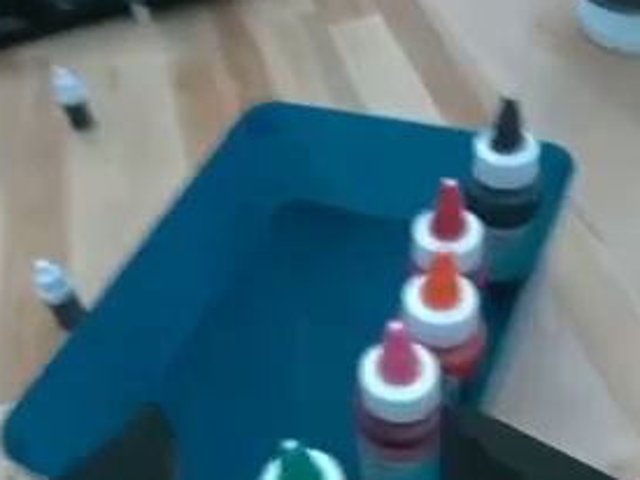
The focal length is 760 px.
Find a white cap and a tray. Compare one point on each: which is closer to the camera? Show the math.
White cap: at (438, 329), depth ≈ 28.3 cm
Tray: at (238, 318), depth ≈ 43.2 cm
Compare the depths: 28.3 < 43.2
Closer to the camera: white cap
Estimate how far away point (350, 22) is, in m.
0.613
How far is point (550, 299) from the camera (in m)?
0.398
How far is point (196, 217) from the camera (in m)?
0.418
